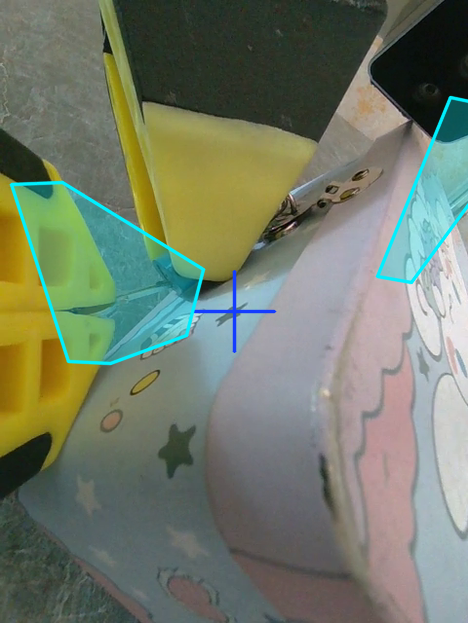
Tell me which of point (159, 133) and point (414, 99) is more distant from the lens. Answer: Point (414, 99) is farther.
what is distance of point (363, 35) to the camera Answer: Approximately 0.078 m.
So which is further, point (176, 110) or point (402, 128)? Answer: I think point (402, 128).
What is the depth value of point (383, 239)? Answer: Estimated at 0.064 m.
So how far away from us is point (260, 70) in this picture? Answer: It's roughly 0.074 m from the lens.
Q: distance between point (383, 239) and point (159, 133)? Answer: Somewhere around 0.046 m.
